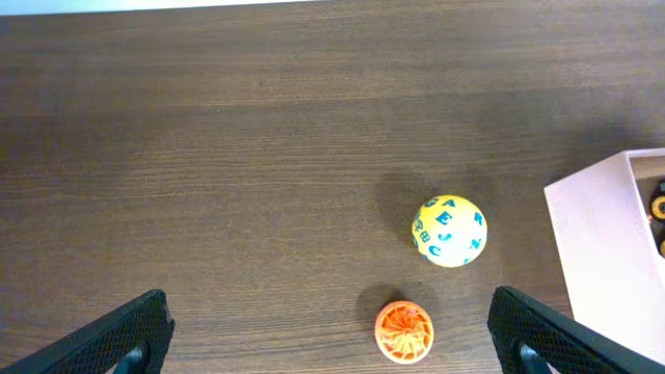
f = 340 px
Query: Which border of the frame, left or right, lies furthest from the yellow ball?
Result: Left.
Query: From the camera's view, which way should the gripper move to reach the orange lattice toy: right or left?
Result: Right.
Query: If the camera had to face the yellow ball squarely, which way would it rotate, left or right?
Result: Right.
Query: In the camera image, if the gripper moves a little to the left, is it moving toward or away from the orange lattice toy?
Result: Away from.
Query: Looking from the bottom of the picture upward, is the orange lattice toy seen earlier than the yellow ball?
Result: Yes.
